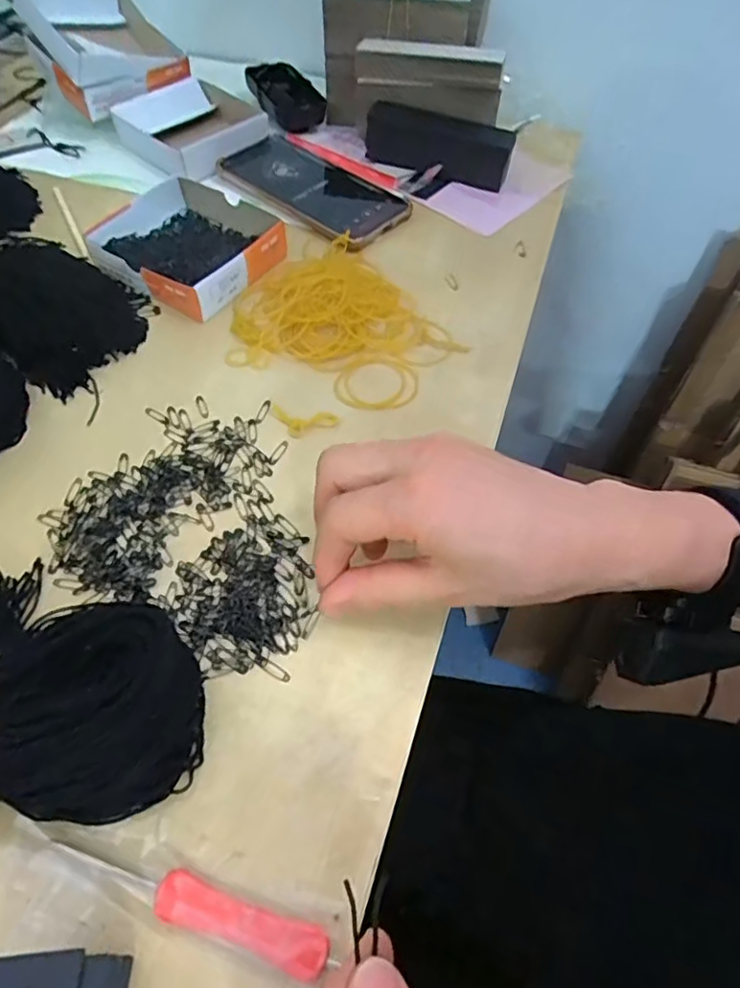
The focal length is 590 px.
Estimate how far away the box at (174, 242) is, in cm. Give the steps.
Edges: (85, 236), (286, 256)
True span across the line of sight ≈ 15.2 cm
Span in the image = sqrt((286 - 85)^2 + (256 - 236)^2) = 202 px
Depth = focal length * true span / span in the image = 590 * 15.2 / 202 = 44.4 cm
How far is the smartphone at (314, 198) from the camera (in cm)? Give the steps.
Edges: (239, 151), (390, 229)
True span across the line of sight ≈ 14.5 cm
Span in the image = sqrt((390 - 239)^2 + (229 - 151)^2) = 170 px
Depth = focal length * true span / span in the image = 590 * 14.5 / 170 = 50.3 cm
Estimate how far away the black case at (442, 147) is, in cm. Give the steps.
Edges: (366, 127), (510, 162)
True span across the line of sight ≈ 13.3 cm
Span in the image = sqrt((510 - 366)^2 + (162 - 127)^2) = 148 px
Depth = focal length * true span / span in the image = 590 * 13.3 / 148 = 53.0 cm
